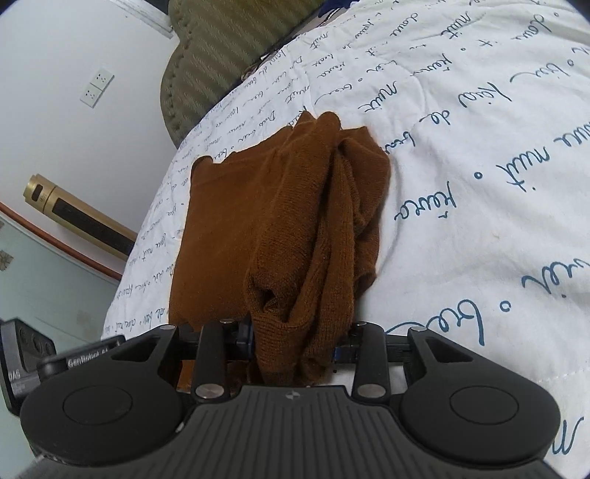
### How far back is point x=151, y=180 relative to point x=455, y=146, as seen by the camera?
The gap is 99.3 cm.

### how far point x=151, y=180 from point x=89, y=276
Roughly 57.0 cm.

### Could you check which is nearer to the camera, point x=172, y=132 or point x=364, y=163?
It's point x=364, y=163.

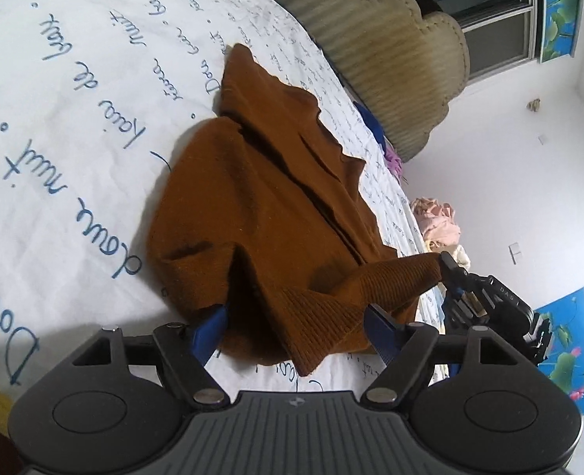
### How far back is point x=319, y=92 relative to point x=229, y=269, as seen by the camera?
The gap is 39.2 cm.

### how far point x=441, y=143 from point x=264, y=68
Roughly 241.4 cm.

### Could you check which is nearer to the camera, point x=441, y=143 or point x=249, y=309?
It's point x=249, y=309.

